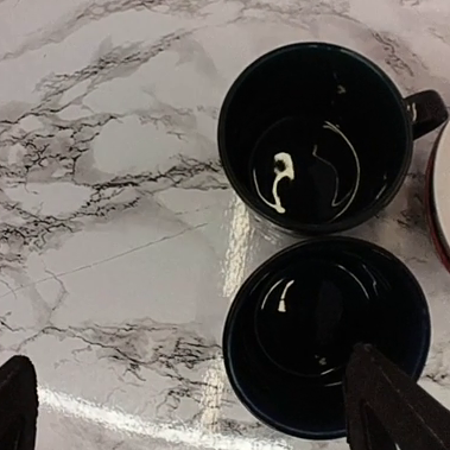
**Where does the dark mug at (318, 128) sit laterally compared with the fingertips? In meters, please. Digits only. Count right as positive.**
0.085

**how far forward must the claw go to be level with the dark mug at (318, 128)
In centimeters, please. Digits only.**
17.3

